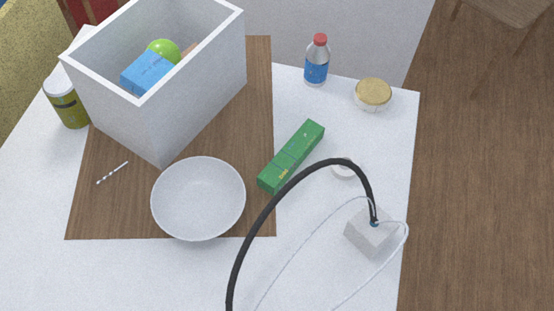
camera-nearest of the box at x=144, y=73 and the bottle at x=316, y=62 - The box.
less depth (point x=139, y=232 vs point x=116, y=4) - Point x=139, y=232.
depth to point x=67, y=221 - 92 cm.
the can at x=65, y=101 z-depth - 95 cm.
point x=355, y=176 compared to point x=422, y=75, nearer - Point x=355, y=176.
point x=276, y=166 camera range - 95 cm.
